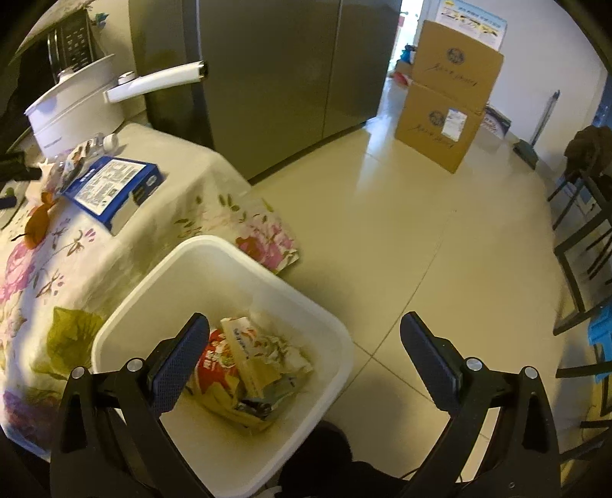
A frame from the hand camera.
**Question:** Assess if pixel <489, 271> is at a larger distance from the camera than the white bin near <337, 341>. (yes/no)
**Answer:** yes

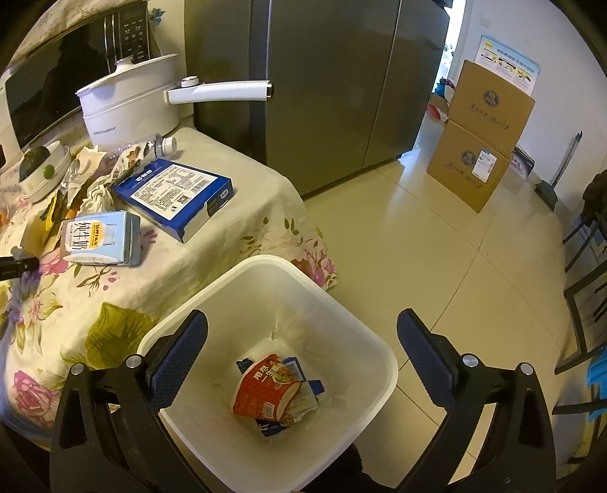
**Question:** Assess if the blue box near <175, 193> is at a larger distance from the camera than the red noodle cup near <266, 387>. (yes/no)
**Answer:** no

